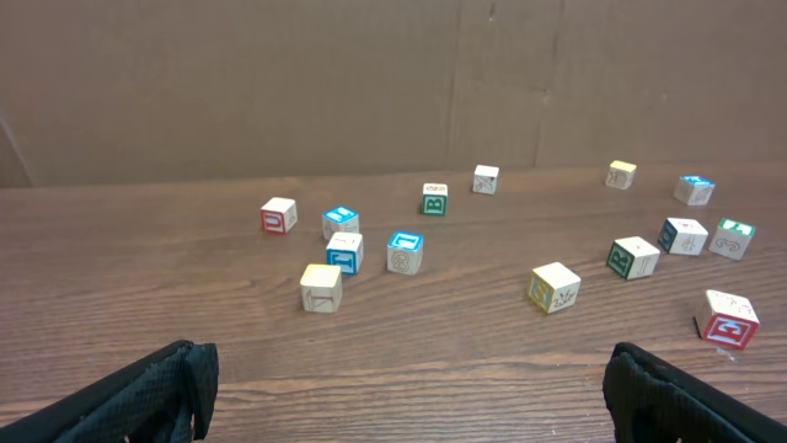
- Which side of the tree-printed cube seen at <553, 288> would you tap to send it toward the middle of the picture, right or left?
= right
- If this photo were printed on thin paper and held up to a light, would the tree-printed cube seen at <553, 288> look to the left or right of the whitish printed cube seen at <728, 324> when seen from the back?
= right
